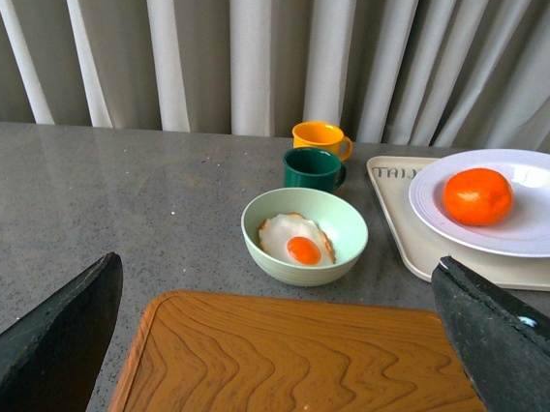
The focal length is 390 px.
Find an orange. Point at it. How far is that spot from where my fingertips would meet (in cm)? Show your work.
Where the fingertips would meet: at (273, 267), depth ≈ 10.2 cm
Orange: at (477, 194), depth ≈ 45.3 cm
Ahead = object depth - fingertip depth = 45.3 - 10.2 = 35.1 cm
Right of the fingertips ≈ 27.2 cm
Down from the fingertips ≈ -1.1 cm
Distance = √(ahead² + right² + down²) = √(35.1² + 27.2² + (-1.1)²) = 44.4 cm
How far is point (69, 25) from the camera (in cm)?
65.8
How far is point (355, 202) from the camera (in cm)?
52.9
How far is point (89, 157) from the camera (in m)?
0.633
